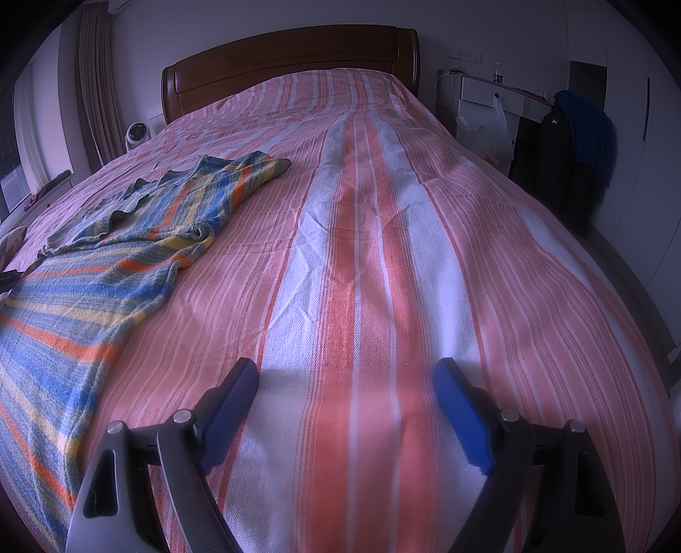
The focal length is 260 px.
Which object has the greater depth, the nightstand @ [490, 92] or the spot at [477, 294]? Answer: That would be the nightstand @ [490, 92].
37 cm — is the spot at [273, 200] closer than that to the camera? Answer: Yes.
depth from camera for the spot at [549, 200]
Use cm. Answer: I'd estimate 117.0 cm.
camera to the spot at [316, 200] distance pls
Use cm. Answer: It's about 23.7 cm away.
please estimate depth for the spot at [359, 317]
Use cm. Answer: Somewhere near 13.6 cm.
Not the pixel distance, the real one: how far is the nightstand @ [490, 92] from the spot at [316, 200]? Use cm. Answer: roughly 148.0 cm
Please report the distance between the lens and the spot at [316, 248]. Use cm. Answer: 18.2 cm from the camera.
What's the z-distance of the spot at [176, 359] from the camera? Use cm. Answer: Somewhere near 11.7 cm.
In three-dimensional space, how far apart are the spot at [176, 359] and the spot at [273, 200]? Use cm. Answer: Approximately 18.0 cm.
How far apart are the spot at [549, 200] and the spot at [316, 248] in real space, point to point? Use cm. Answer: Estimated: 171.6 cm.
